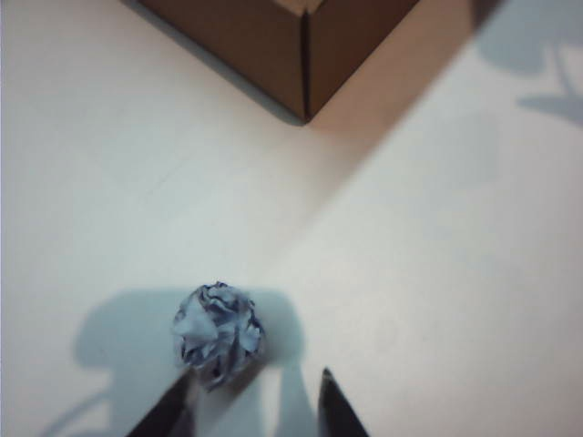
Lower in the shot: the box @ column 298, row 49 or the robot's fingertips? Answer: the robot's fingertips
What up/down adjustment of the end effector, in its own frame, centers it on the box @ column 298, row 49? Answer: 0.062 metres up
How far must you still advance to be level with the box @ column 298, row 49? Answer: 0.083 metres
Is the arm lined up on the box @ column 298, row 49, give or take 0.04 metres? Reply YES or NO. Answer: NO
